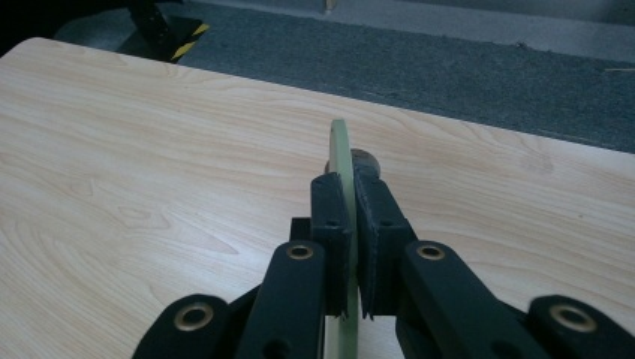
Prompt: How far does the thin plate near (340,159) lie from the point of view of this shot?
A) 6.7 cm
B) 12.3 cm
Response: B)

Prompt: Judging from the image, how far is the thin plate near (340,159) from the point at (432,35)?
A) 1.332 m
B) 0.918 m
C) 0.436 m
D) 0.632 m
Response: A)

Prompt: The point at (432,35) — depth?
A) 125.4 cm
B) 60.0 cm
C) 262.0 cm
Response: A)

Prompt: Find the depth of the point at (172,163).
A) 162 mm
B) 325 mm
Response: B)

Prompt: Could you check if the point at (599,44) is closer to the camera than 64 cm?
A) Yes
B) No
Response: B)

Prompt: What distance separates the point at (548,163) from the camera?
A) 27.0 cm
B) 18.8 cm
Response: A)

